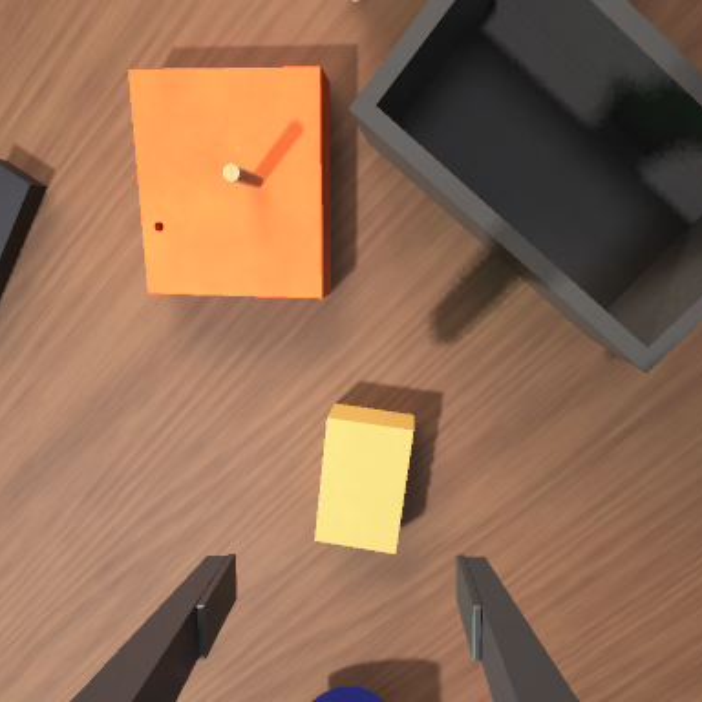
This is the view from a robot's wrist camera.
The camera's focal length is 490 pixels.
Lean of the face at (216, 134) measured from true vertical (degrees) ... 90
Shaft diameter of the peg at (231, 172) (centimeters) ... 0.6
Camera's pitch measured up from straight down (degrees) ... 15
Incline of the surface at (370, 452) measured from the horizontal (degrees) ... 0
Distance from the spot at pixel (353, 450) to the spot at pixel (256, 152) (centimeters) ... 12.9
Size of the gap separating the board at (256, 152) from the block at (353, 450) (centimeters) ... 5.2
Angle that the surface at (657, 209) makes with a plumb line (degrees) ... 90
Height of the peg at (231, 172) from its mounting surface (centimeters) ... 2.6
